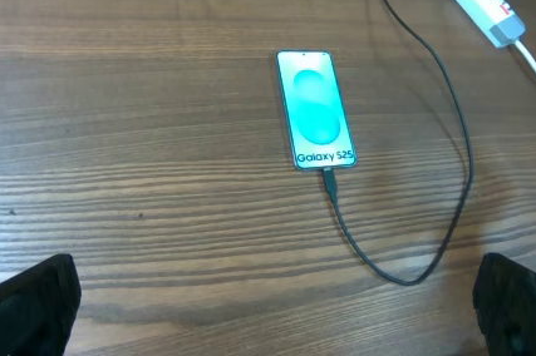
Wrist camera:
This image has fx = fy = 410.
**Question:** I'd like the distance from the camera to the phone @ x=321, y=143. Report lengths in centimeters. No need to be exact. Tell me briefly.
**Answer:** Seen from the camera, the phone @ x=321, y=143 lies at a depth of 44 cm.

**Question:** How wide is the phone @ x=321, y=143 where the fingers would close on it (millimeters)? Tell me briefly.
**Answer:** The breadth of the phone @ x=321, y=143 is about 67 mm.

